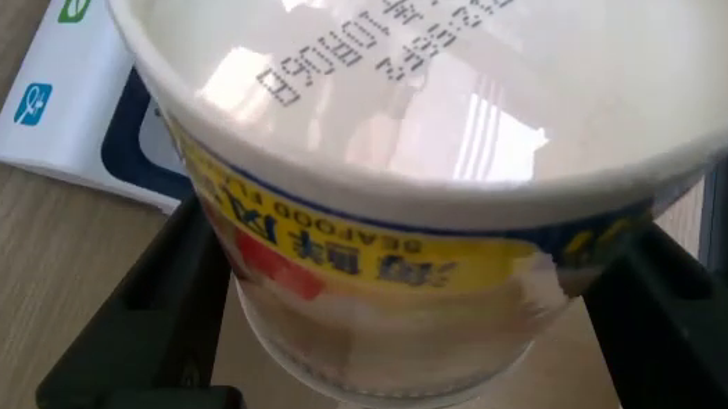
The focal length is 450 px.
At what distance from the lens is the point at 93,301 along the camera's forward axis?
0.238 metres

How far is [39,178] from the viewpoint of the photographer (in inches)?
8.02

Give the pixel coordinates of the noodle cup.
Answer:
(455, 178)

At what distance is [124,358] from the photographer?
73 millimetres

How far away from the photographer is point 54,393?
67 mm

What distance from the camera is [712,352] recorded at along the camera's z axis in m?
0.071

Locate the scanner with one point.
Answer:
(74, 94)

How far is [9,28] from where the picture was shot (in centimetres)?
18.3
